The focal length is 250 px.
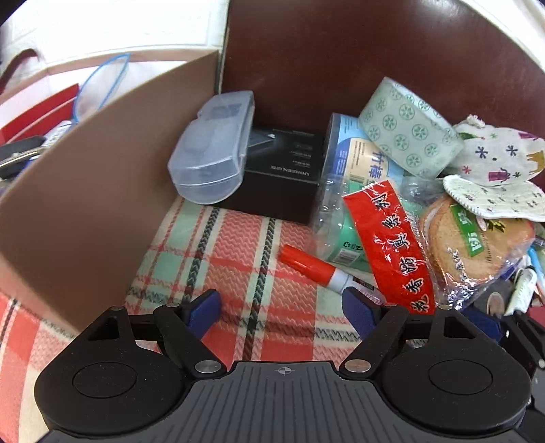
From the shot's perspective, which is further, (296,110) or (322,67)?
(296,110)

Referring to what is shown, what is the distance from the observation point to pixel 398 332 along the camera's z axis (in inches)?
2.98

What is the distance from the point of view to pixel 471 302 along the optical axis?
0.476 feet

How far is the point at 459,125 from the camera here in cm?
19.6

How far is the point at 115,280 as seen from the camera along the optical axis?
13.3 centimetres

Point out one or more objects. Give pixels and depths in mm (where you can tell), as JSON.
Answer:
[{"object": "red wrapper", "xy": [391, 245], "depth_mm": 153}, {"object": "black carton", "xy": [282, 177], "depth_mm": 190}, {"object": "plaid cloth", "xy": [238, 258], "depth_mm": 188}, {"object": "red-capped marker", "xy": [313, 266], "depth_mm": 183}, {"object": "patterned tape roll", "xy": [405, 136], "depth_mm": 166}, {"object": "clear plastic case", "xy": [211, 146]}]

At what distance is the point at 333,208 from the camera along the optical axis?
0.167 meters

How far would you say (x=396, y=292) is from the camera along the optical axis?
0.503 ft

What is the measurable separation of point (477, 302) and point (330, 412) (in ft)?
0.666

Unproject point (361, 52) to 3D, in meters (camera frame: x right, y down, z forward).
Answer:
(0.074, -0.167, 0.188)

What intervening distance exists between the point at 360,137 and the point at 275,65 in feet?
0.365

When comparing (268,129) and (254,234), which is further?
(268,129)

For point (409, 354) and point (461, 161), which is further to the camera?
point (461, 161)

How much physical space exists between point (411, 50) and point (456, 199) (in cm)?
14.9

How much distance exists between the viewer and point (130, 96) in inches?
4.10

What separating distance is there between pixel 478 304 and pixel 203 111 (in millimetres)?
290

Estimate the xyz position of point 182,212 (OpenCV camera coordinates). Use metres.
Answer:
(-0.087, -0.016, 0.209)

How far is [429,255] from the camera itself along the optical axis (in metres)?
0.145
